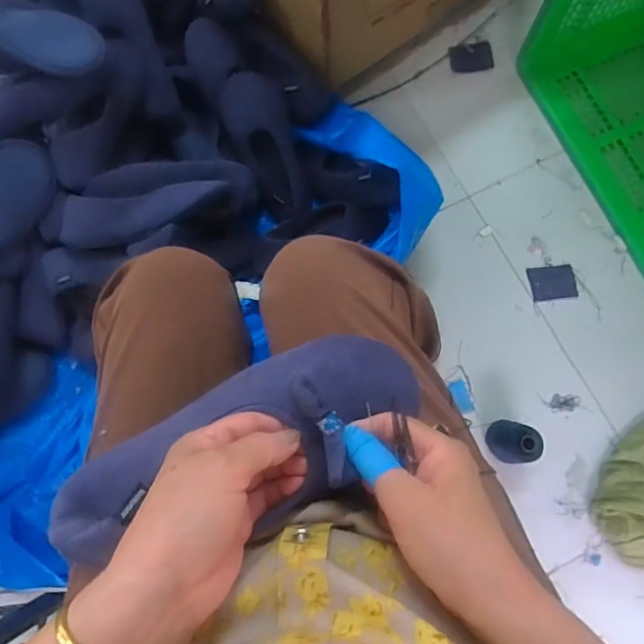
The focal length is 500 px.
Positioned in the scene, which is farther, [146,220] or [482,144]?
[482,144]

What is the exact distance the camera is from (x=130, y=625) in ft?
0.719

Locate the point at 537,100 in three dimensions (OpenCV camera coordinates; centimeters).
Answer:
(40.8, -42.0, 94.7)

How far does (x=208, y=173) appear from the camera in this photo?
767 millimetres

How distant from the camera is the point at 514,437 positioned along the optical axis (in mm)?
723

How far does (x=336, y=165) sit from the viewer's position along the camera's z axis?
2.818 feet

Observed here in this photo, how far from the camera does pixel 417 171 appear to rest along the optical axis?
27.89 inches

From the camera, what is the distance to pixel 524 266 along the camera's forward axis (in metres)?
0.889

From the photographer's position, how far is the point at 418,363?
0.399 metres

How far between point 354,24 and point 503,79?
13.16 inches

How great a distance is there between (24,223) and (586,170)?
3.165ft

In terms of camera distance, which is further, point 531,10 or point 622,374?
point 531,10

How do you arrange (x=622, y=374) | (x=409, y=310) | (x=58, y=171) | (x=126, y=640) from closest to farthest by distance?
(x=126, y=640) → (x=409, y=310) → (x=58, y=171) → (x=622, y=374)

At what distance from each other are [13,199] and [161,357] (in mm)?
526

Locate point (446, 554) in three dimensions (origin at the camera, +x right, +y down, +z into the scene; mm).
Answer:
(63, 118, 252)

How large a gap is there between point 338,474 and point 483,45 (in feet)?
3.169

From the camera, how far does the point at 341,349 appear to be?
324 millimetres

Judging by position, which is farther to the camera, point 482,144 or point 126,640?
point 482,144

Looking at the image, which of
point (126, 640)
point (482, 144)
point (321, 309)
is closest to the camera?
point (126, 640)

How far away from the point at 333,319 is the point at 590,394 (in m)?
0.649

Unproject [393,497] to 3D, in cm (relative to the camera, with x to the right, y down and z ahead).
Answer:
(3.8, 9.4, 26.8)

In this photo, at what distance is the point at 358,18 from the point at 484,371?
0.609 meters

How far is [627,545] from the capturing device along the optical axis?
776 millimetres
